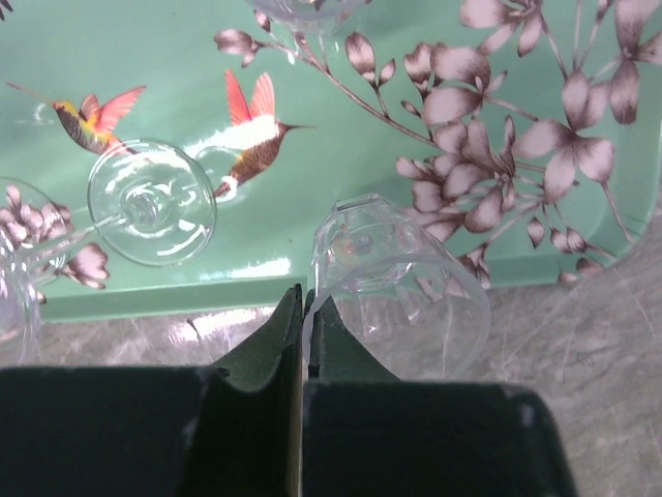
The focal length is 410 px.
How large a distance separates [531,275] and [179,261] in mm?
205

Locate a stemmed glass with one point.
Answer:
(152, 202)

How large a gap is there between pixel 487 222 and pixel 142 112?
20.2 centimetres

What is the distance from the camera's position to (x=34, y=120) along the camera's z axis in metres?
0.222

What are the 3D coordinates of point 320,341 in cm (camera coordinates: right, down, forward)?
(-0.2, 2.1, 9.6)

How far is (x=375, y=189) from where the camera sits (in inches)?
8.96

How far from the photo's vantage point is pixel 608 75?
207 millimetres

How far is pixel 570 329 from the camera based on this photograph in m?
0.254

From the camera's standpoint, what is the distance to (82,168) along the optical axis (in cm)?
22.9

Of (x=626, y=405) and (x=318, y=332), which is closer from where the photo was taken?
(x=318, y=332)

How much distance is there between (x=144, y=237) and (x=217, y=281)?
0.164 feet

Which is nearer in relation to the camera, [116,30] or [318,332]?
[318,332]

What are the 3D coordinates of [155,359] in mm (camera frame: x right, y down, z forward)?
(-116, 72, 269)

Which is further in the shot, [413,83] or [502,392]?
[413,83]

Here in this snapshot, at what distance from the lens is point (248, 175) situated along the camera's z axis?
0.227m

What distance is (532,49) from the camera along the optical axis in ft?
0.672

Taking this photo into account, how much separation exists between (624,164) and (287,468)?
0.783 ft

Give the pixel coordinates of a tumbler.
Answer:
[398, 285]

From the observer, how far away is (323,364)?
8.1 cm
